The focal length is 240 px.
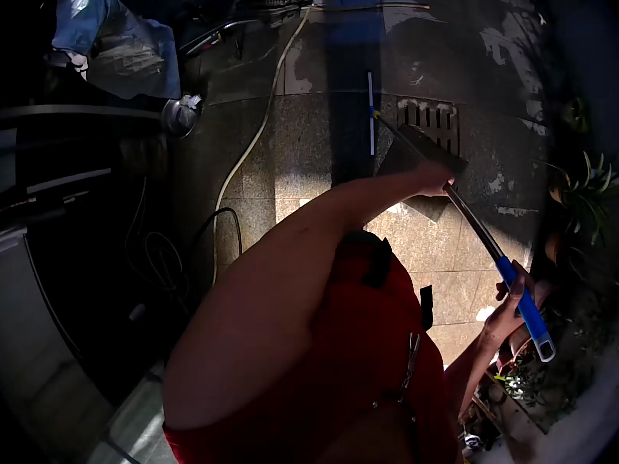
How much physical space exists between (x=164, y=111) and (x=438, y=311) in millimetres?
2355

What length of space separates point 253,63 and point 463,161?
4.659ft

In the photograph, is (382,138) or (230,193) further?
(230,193)

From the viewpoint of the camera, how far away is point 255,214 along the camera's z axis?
142.3cm

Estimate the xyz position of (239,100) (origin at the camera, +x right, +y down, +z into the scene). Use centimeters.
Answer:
(-44.4, -80.9, 126.3)

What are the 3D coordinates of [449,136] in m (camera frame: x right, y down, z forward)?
(0.810, -0.548, 1.122)

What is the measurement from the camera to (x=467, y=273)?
1.36 meters

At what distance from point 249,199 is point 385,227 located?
32.54 inches

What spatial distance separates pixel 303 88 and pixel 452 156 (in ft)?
3.12

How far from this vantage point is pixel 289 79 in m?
1.16

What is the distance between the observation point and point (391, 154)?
4.036ft

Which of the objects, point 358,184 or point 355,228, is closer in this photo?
point 358,184

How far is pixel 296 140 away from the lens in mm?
1271

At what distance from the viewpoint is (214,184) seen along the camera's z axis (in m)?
1.41

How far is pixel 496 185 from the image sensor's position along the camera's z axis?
1133mm

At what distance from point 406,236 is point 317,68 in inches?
44.89

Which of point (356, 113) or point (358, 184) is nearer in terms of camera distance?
point (358, 184)

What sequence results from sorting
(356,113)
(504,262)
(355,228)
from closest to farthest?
1. (504,262)
2. (355,228)
3. (356,113)

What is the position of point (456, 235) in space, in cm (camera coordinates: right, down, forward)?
(92.3, 3.5, 129.5)

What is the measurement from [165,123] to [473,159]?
1999 millimetres

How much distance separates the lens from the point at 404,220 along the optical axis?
1.31 m

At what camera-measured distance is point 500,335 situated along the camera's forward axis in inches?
9.60

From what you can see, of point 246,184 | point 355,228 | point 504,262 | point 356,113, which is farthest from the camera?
point 246,184
